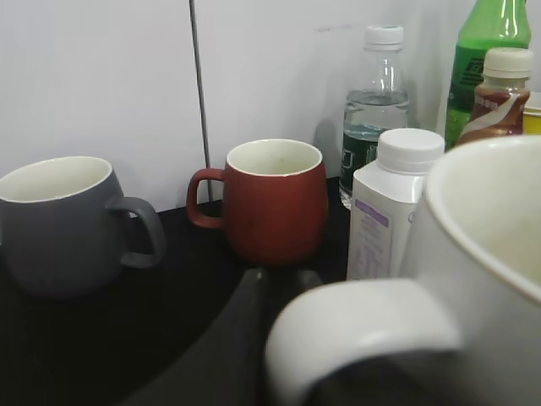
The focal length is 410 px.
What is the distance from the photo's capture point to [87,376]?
0.242 meters

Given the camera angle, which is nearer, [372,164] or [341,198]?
[372,164]

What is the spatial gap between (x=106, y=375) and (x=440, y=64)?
0.459m

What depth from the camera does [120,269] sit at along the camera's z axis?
31.8cm

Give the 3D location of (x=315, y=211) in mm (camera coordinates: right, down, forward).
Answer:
(35, 17, 323)

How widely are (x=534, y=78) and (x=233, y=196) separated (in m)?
0.474

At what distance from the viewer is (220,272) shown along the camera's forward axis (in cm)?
32.4

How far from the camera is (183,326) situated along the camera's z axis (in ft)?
0.903

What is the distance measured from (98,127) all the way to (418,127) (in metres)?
0.362

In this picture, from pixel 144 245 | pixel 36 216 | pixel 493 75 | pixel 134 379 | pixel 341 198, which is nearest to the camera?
pixel 134 379

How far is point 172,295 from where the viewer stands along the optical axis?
30.2 centimetres

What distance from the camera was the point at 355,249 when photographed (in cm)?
29.2

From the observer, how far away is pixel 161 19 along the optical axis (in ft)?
1.166

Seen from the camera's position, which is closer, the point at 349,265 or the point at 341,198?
the point at 349,265

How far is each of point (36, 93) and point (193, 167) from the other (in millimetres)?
147

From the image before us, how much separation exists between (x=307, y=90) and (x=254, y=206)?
17.7cm

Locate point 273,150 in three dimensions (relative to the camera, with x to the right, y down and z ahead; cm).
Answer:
(0.3, -3.4, 36.8)

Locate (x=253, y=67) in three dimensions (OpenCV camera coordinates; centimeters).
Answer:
(-1.7, -11.7, 40.1)

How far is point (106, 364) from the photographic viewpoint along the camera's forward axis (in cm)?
24.9

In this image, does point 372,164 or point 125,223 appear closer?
point 372,164

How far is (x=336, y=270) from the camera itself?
0.324 meters

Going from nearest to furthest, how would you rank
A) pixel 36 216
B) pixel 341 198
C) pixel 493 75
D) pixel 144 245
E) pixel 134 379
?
pixel 134 379, pixel 36 216, pixel 493 75, pixel 144 245, pixel 341 198

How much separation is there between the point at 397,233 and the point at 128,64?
0.855 ft
